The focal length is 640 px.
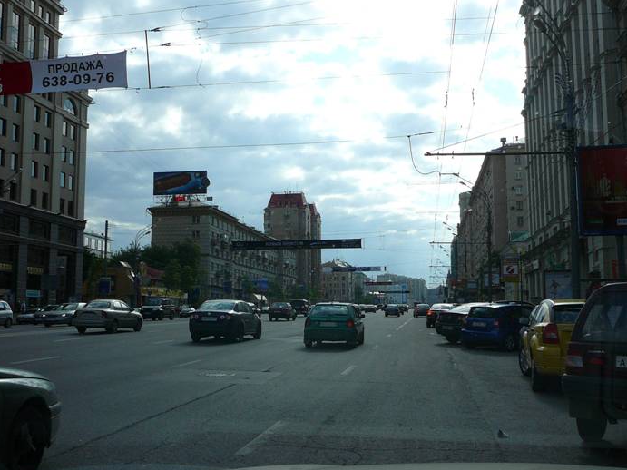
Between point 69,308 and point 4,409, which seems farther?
point 69,308

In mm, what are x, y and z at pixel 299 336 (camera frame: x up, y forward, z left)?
(-4214, 26527, 569)

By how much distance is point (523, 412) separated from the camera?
9122 mm

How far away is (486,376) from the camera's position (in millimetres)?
13512

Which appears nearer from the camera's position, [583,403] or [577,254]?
[583,403]

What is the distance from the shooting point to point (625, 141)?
29436mm

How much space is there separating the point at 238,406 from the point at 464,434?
3302mm

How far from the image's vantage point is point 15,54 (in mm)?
50006

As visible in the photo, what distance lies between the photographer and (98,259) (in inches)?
2928

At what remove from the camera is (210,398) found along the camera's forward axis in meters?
9.85

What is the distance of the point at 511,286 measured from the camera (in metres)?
70.7

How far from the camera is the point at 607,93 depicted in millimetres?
30669

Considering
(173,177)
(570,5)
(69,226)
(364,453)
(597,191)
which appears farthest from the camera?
(173,177)

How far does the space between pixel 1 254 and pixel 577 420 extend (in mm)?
51809

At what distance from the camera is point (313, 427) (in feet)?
25.5

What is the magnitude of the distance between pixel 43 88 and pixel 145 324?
28324mm

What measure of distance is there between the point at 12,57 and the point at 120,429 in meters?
50.0

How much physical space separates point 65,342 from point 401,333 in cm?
1591

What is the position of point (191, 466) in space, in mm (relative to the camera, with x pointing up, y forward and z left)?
(-2129, 5828, 1117)

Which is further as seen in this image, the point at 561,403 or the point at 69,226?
the point at 69,226

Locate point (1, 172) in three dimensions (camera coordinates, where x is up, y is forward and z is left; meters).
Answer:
(4.97, 50.67, 24.95)

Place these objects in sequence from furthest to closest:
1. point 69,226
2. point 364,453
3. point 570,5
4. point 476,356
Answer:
point 69,226, point 570,5, point 476,356, point 364,453

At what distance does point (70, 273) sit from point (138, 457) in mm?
58104
